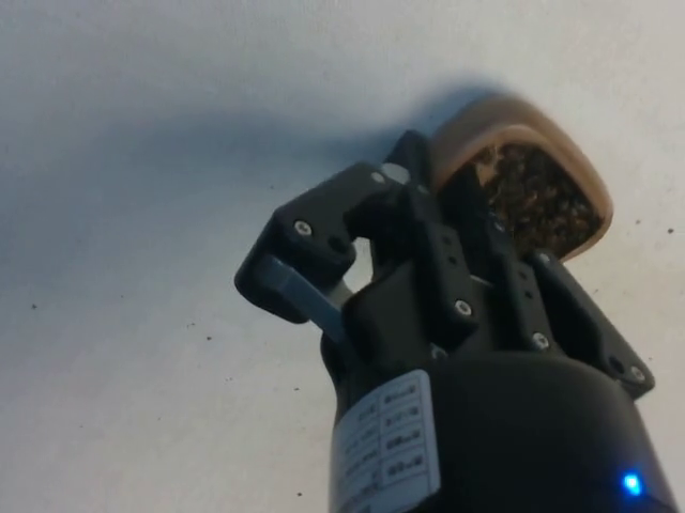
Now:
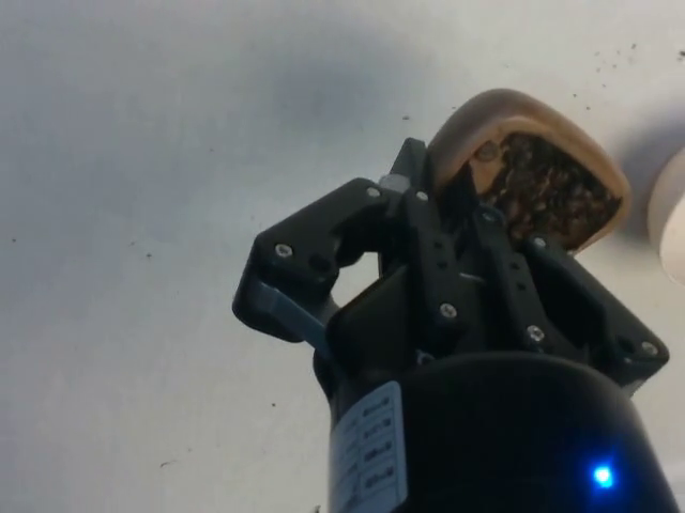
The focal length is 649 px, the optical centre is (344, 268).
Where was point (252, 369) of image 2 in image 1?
[288, 459]
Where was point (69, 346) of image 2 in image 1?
[72, 424]
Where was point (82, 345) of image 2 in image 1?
[91, 424]
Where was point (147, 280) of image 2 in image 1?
[196, 364]
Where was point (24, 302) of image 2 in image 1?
[27, 376]
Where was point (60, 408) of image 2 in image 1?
[42, 483]
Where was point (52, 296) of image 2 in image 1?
[68, 372]
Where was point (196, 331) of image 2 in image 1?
[237, 420]
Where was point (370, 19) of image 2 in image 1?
[592, 117]
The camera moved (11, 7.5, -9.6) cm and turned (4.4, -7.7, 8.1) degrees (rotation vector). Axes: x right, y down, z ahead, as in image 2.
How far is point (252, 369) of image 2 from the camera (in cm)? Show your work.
Match in image 1: (288, 459)
Lens distortion: small
With the camera's turn undone = (288, 459) rotated by (-4.4, 7.7, -8.1) degrees = (407, 514)
Parallax in x = 407 − 252 = 155 px
Pixels from centre = 407 − 344 = 63 px
Depth = (focal length × move right − pixels from centre × move ahead) / parallax = (649 × 11 − 63 × (-9.6)) / 155 = (7139 − (-604.8)) / 155 = 7743.8 / 155 = 50.0 cm
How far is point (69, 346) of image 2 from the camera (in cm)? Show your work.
Match in image 1: (72, 424)
Lens distortion: small
With the camera's turn undone = (72, 424) rotated by (-4.4, 7.7, -8.1) degrees = (192, 500)
Parallax in y = 500 − 346 = 154 px
Pixels from centre = 500 − 268 = 232 px
Depth = (focal length × move down − pixels from centre × move ahead) / parallax = (649 × 7.5 − 232 × (-9.6)) / 154 = (4867.5 − (-2227.2)) / 154 = 7094.7 / 154 = 46.1 cm
